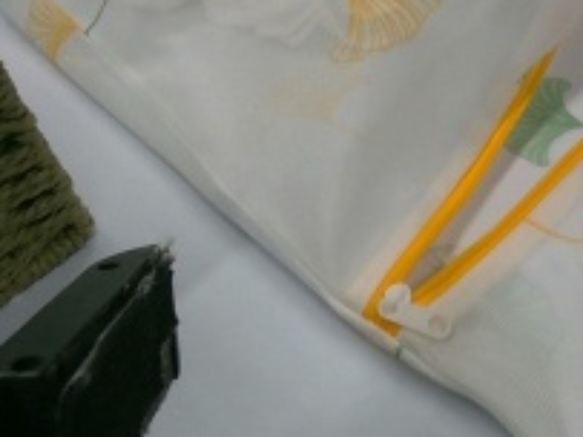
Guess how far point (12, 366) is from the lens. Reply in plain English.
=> In this image, the depth of point (12, 366) is roughly 69 mm.
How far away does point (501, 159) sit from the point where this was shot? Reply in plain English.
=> The distance between the camera and point (501, 159) comes out to 225 mm.
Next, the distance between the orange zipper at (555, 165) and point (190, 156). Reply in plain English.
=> The actual distance between the orange zipper at (555, 165) and point (190, 156) is close to 135 mm.
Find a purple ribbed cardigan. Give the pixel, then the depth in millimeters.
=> I can't tell, because I don't see any purple ribbed cardigan.
